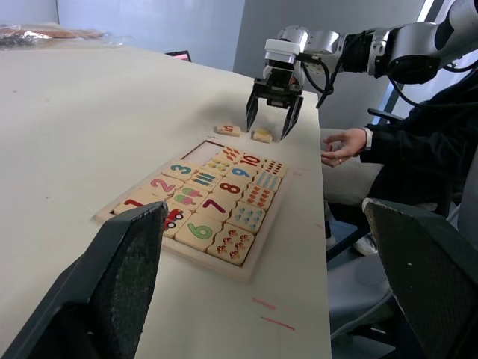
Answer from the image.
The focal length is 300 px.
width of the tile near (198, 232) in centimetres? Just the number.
3
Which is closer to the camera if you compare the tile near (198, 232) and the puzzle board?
tile
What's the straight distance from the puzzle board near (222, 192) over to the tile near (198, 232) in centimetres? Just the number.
6
